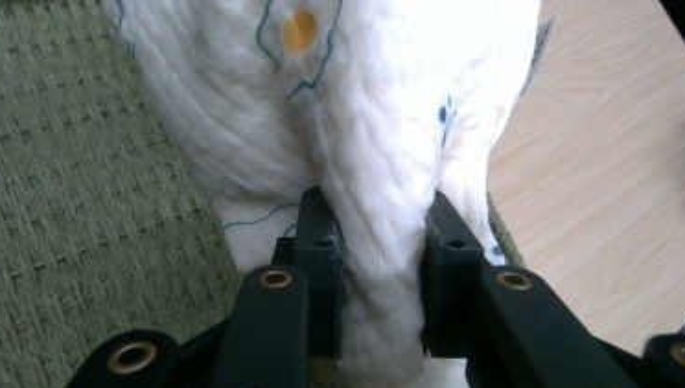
Is it the surface at (2,271) or the surface at (258,282) that's closer to the camera?

It's the surface at (258,282).

What's the depth of the surface at (639,79) in this frame in cm?

Roughly 48.4cm from the viewpoint.

The surface at (277,319) or the surface at (210,148), which one's closer?

Looks like the surface at (277,319).

Camera distance of the surface at (85,302) in cm?

That's 21.2cm.

Where along the depth axis is the surface at (562,282), counting from the camera in cm?

35.0cm from the camera.

Quick check: how far is the surface at (277,319) from the surface at (562,282) in cm?

It comes to 35.7cm.

Say how far the surface at (639,79) is from the surface at (2,271). Answer in cm.

62.9cm

how far is the surface at (258,282) from the surface at (210,148) in real life
Answer in cm.

I get 4.5cm.

